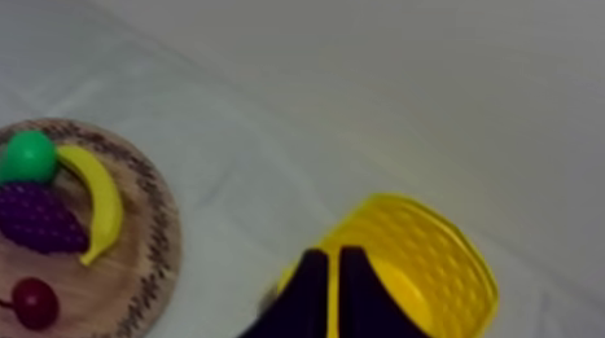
the basket at (435, 260) camera distance (centimeters): 54.4
closest between the grapes at (33, 219) and the surface at (280, 44): grapes at (33, 219)
3D dist the surface at (474, 1) to the grapes at (33, 219) (centimeters): 48.5
the surface at (73, 135) z-depth (centimeters): 53.5
